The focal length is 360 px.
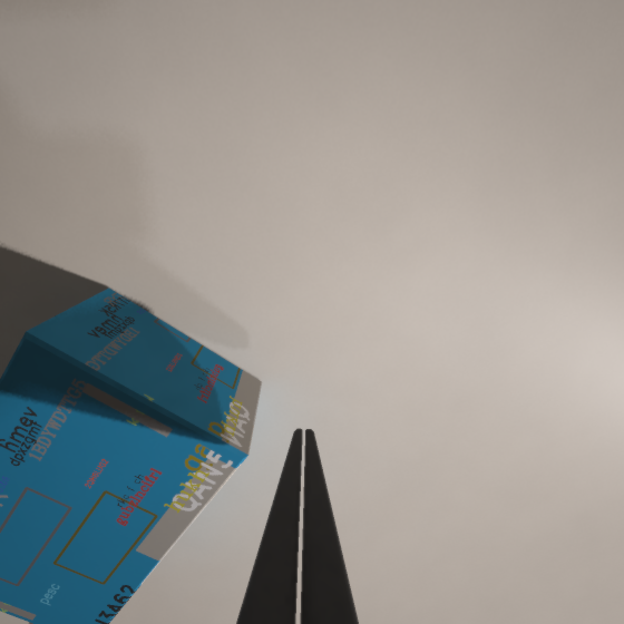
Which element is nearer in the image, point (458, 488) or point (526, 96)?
point (526, 96)

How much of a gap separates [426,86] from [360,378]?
0.082 metres

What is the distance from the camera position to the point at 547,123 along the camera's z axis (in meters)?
0.091

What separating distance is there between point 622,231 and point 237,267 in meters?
0.109

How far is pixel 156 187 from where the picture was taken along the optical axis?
9.3 cm

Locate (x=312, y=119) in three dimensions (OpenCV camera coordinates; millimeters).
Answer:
(0, -48, 89)

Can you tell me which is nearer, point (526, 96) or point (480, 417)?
point (526, 96)

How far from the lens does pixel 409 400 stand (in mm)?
117

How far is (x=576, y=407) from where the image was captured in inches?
4.73

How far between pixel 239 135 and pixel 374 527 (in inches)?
5.48

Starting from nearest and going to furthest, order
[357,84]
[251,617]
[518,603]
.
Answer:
1. [251,617]
2. [357,84]
3. [518,603]

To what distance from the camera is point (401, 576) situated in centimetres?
14.3

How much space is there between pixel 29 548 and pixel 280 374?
0.074 m

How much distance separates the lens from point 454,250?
0.101m

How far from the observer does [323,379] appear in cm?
11.3

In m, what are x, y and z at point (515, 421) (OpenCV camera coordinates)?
(0.069, 0.037, 0.121)

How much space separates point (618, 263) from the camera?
104 mm
